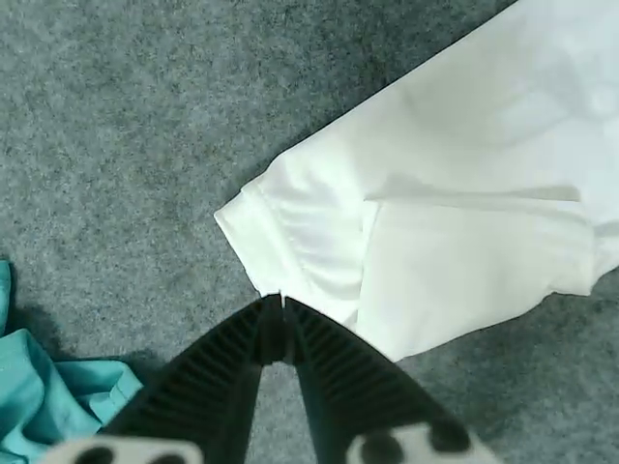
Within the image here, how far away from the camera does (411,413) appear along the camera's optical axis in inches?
3.27

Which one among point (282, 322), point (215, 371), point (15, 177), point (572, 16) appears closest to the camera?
point (215, 371)

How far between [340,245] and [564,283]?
11.4cm

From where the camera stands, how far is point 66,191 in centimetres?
24.5

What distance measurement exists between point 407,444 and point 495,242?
0.170 m

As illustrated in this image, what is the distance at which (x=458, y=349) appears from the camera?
0.245 m

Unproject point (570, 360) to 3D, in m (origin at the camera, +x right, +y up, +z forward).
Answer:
(0.145, -0.070, 0.242)

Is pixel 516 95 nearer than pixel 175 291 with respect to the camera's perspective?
Yes

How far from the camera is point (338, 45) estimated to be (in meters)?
0.219

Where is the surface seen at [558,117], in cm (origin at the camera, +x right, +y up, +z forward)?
(12.4, 5.7, 21.6)

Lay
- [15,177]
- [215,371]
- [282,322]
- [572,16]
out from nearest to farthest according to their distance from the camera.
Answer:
[215,371] → [282,322] → [572,16] → [15,177]

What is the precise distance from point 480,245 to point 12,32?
269mm

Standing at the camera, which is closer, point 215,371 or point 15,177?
point 215,371

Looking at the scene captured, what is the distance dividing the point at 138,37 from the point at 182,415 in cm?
20.6

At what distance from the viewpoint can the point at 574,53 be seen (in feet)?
0.693

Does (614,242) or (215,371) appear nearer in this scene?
(215,371)

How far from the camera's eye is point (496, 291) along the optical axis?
22.4 cm

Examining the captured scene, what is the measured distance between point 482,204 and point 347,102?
0.280 ft

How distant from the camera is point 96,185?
0.243 metres

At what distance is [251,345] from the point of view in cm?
10.7

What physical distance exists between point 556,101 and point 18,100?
0.919 feet

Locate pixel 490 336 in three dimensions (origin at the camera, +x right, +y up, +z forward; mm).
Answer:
(101, -57, 242)

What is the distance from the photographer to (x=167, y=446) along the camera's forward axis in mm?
75
